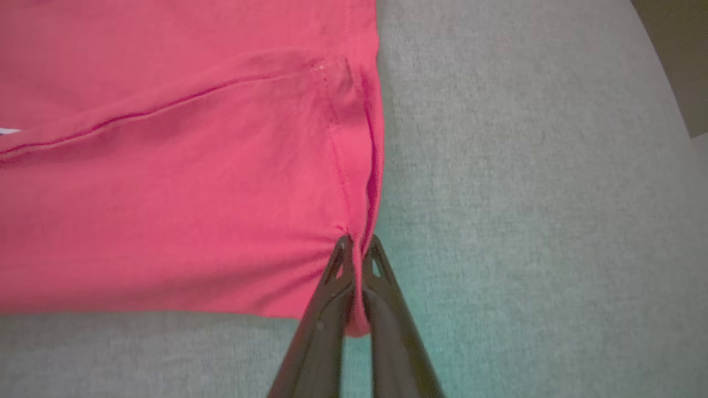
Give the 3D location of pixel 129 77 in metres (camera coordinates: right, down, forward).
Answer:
(-0.101, -0.065, 0.118)

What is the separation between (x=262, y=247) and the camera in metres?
0.110

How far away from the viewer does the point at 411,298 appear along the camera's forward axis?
0.119 metres

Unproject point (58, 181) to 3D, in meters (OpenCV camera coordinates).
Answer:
(-0.120, -0.017, 0.104)

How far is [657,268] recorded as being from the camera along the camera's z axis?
0.456 feet

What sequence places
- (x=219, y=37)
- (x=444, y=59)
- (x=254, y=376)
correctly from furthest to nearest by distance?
1. (x=444, y=59)
2. (x=219, y=37)
3. (x=254, y=376)

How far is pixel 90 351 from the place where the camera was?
10.2cm

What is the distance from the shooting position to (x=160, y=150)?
0.114 m

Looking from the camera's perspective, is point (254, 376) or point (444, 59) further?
point (444, 59)

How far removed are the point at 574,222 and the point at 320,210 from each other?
0.429ft

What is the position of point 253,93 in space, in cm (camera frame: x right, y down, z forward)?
(-4.6, -5.8, 12.2)

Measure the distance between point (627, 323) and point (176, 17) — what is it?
10.63 inches

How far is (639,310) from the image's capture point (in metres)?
0.132

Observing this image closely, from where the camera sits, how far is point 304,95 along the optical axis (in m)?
0.126

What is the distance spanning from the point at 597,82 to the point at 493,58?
7.4 cm

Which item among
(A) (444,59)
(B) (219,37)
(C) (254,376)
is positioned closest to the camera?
(C) (254,376)

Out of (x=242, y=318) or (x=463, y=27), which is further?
(x=463, y=27)

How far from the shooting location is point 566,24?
175 millimetres

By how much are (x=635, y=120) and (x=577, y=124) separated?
0.164ft

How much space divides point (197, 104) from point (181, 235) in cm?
5.7

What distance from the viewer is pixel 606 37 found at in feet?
0.594

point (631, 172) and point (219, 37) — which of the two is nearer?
point (219, 37)

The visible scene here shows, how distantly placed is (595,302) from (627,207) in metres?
0.060
